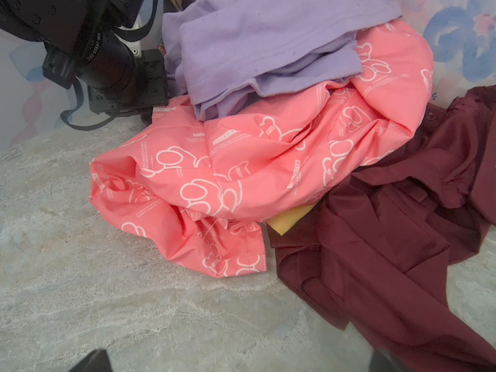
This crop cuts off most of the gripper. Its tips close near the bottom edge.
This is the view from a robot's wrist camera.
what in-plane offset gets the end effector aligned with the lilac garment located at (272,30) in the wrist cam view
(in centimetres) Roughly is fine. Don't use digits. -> right four centimetres / up twelve centimetres
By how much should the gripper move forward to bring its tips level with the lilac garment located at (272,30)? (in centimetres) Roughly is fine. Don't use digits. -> twenty-six centimetres
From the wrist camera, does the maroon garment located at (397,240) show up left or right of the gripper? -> right
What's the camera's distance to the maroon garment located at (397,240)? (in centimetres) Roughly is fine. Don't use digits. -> twenty-eight centimetres
